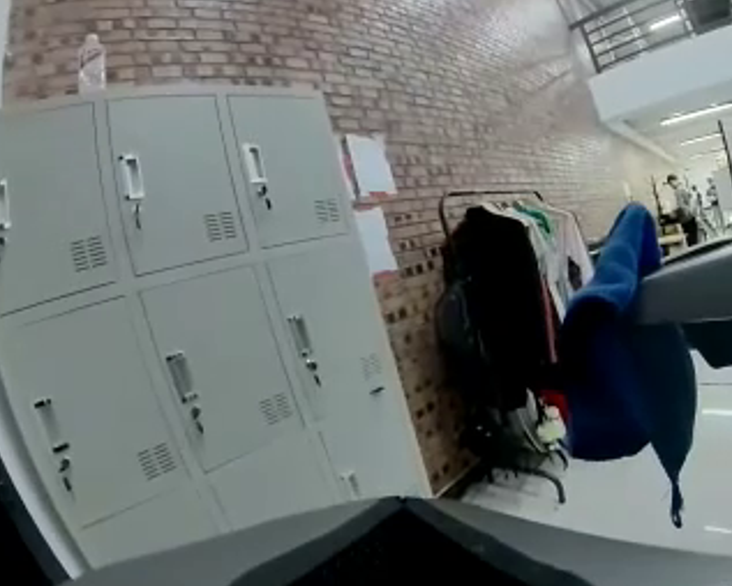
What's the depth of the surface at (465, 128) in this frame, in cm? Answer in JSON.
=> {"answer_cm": 192.5}
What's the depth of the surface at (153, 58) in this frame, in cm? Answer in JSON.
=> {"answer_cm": 107.6}
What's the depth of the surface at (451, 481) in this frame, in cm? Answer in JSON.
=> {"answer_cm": 158.3}
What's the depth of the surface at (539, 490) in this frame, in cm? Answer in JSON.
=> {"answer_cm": 143.1}
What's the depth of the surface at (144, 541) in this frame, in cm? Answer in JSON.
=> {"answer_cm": 59.4}
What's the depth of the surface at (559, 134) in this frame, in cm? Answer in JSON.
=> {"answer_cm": 262.9}
